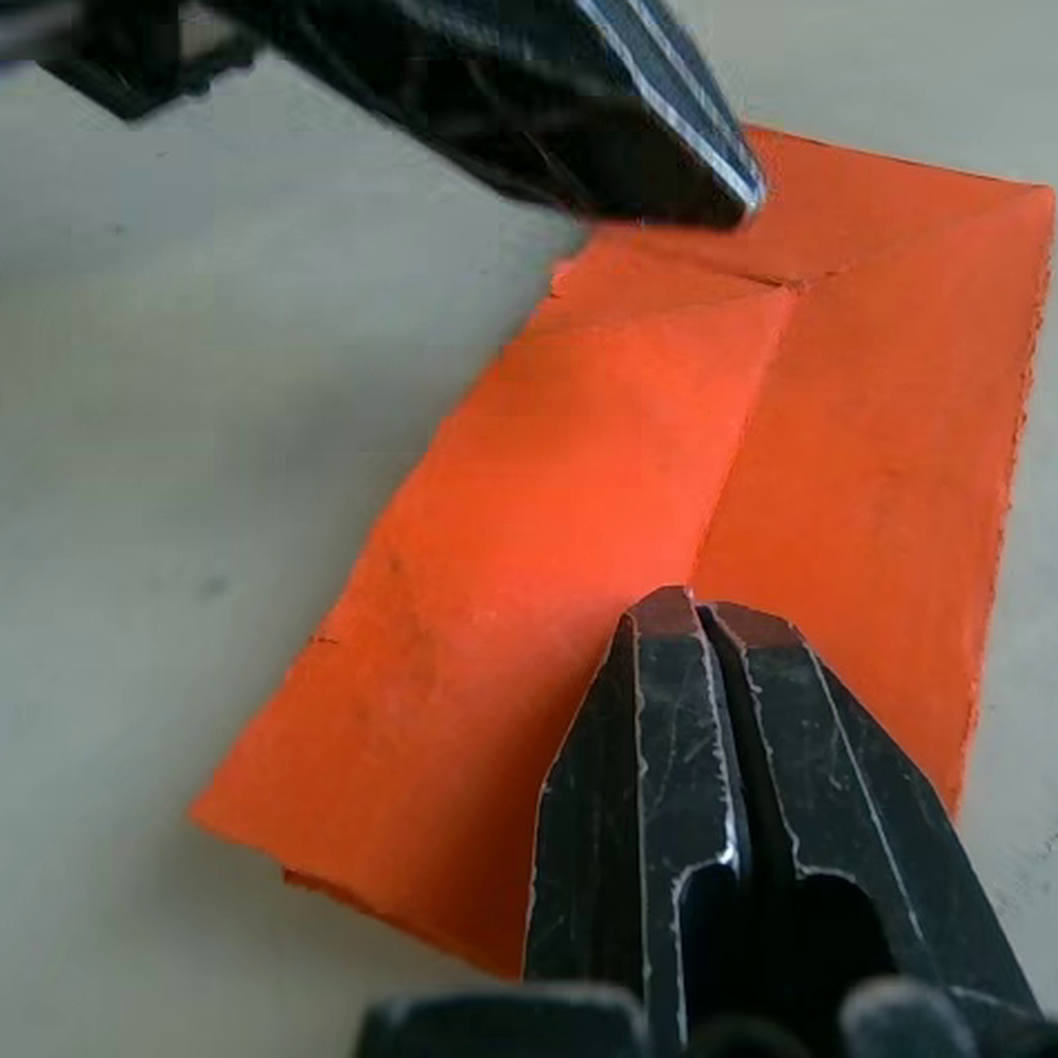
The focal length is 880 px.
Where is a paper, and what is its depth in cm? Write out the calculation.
Position in the image: (767, 417)
Edge pixels: (464, 403), (969, 730)
Apparent span = sqrt((969 - 464)^2 + (730 - 403)^2) = 602 px
Physical span: about 7.8 cm
Depth = focal length * physical span / apparent span = 880 * 7.8 / 602 = 11.4 cm
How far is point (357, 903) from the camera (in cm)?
8.3
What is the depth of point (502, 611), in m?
0.104
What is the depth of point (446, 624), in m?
0.101
